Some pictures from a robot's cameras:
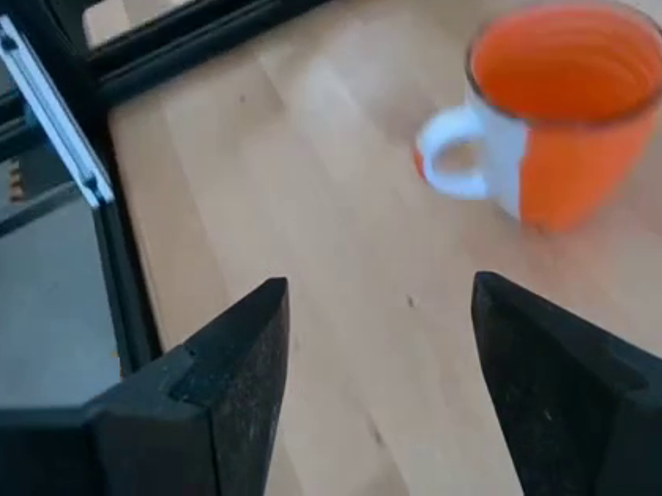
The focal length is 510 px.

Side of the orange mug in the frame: right.
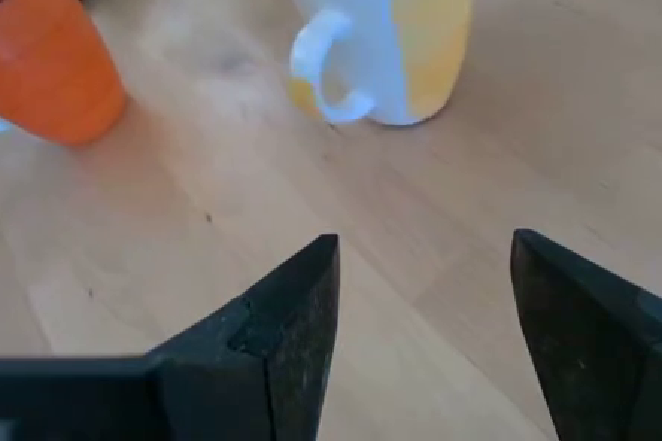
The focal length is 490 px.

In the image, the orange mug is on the left.
